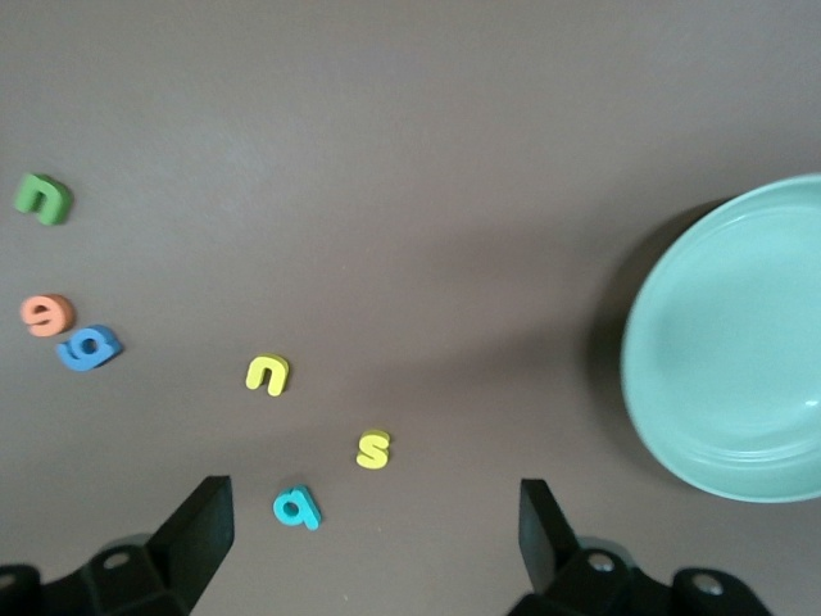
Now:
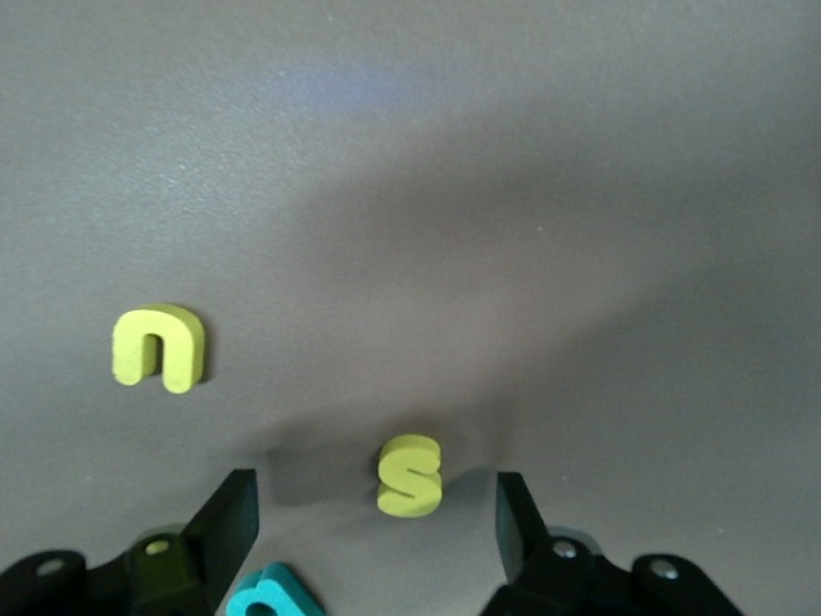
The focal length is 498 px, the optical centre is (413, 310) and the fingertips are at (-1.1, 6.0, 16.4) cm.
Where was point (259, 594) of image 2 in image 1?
[291, 498]
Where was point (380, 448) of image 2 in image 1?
[361, 434]
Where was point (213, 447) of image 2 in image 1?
[282, 422]
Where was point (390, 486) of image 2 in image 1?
[363, 452]
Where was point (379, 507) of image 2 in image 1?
[357, 461]
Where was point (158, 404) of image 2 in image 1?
[263, 399]
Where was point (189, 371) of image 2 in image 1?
[280, 386]
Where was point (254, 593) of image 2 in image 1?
[289, 497]
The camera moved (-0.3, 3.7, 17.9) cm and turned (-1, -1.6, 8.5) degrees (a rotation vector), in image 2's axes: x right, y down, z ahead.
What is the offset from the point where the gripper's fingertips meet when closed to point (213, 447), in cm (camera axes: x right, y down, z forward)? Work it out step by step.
Match in image 1: (282, 422)
Lens distortion: small
Corrected for the turn = (282, 422) rotated by (1, 1.6, -8.5) degrees = (314, 429)
Disparity in x = 314 - 213 = 101 px
Pixels from centre = 314 - 413 = -99 px
Depth = (focal length * move right - pixels from centre * move ahead) / disparity = (498 * (-0.3) - (-99) * 17.9) / 101 = (-149.4 - (-1772.1)) / 101 = 1622.7 / 101 = 16.1 cm
Right of the camera = (x - centre x) * depth / focal length = (213 - 413) * 16.1 / 498 = -6.5 cm
Down from the camera = (y - centre y) * depth / focal length = (447 - 310) * 16.1 / 498 = 4.4 cm
Offset = (right, down, depth) - fingertips = (-6.5, 4.4, 16.1) - (-1.1, 6.0, 16.4) = (-5.4, -1.6, -0.3) cm
Between the fingers? no
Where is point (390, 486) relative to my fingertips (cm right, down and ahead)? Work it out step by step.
Match in image 1: (363, 452)
Lens distortion: small
Corrected for the turn = (363, 452) rotated by (1, 1.6, -8.5) degrees = (398, 447)
Disparity in y = 447 - 486 = -39 px
Pixels from centre = 447 - 310 = 137 px
Depth = (focal length * move down - pixels from centre * move ahead) / disparity = (498 * 3.7 - 137 * 17.9) / (-39) = (1842.6 - 2452.3) / (-39) = -609.7 / (-39) = 15.6 cm
Right of the camera = (x - centre x) * depth / focal length = (390 - 413) * 15.6 / 498 = -0.7 cm
Down from the camera = (y - centre y) * depth / focal length = (486 - 310) * 15.6 / 498 = 5.5 cm
Offset = (right, down, depth) - fingertips = (-0.7, 5.5, 15.6) - (-1.1, 6.0, 16.4) = (0.4, -0.5, -0.8) cm
Between the fingers? yes
